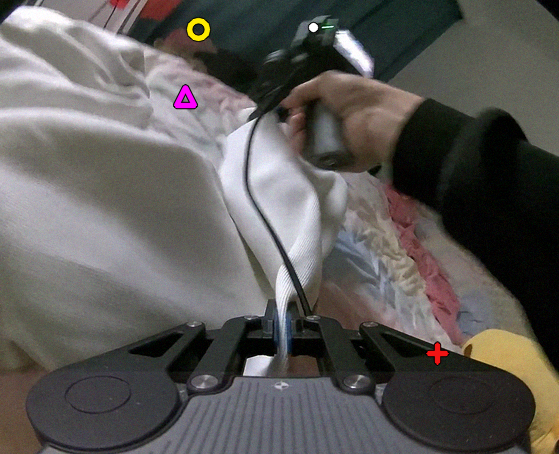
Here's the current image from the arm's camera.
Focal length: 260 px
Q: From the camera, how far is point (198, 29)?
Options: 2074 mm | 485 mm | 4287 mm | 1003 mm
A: 1003 mm
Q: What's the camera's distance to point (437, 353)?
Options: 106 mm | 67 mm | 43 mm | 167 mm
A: 67 mm
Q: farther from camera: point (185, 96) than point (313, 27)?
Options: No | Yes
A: Yes
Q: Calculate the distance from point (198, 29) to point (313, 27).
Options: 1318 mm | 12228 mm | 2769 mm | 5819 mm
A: 1318 mm
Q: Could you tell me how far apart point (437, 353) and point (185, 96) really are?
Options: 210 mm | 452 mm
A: 452 mm
